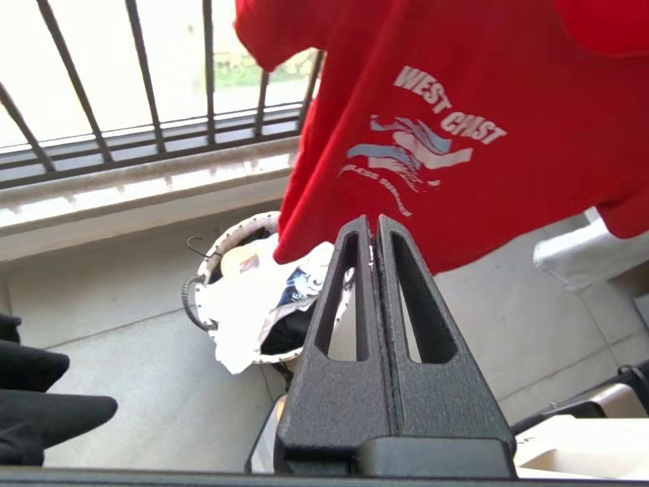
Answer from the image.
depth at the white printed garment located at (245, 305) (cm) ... 103.9
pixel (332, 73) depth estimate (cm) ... 39.6
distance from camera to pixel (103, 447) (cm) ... 114.8
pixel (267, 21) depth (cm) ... 33.8
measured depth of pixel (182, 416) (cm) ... 122.5
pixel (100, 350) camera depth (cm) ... 123.3
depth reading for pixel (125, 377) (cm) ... 122.6
